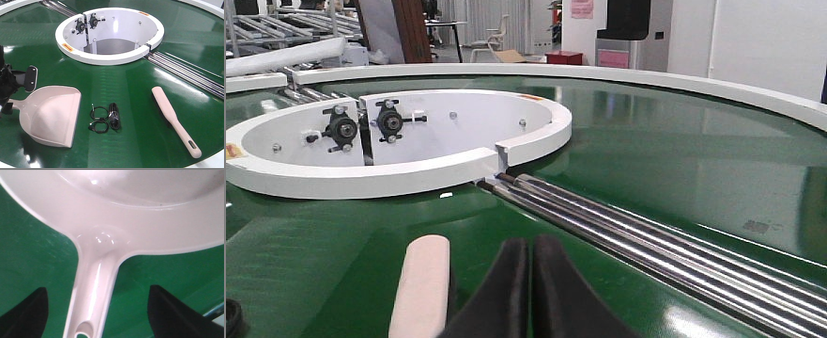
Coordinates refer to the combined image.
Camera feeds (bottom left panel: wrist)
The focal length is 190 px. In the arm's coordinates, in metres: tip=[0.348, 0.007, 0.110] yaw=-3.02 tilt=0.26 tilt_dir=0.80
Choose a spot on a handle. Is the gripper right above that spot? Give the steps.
Handle: pixel (92, 294)
Where the gripper would land: (103, 281)
Offset right in the image ≈ -0.008 m
Offset up in the image ≈ -0.012 m
Image right, in the arm's axes = (cos(yaw), sin(yaw)) = (cos(-3.02), sin(-3.02)) = (-0.993, -0.121)
Image up, in the arm's axes = (-sin(yaw), cos(yaw)) = (0.121, -0.993)
Move = offset right * image right + offset up * image up = -0.008 * (-0.993, -0.121) + (-0.012) * (0.121, -0.993) = (0.006, 0.013) m
New position = tip + move = (0.348, 0.007) + (0.006, 0.013) = (0.354, 0.020) m
Length of the move = sqrt(0.006^2 + 0.013^2) = 0.014 m
Lined up (within 0.02 m)? 0.014 < 0.02, so yes
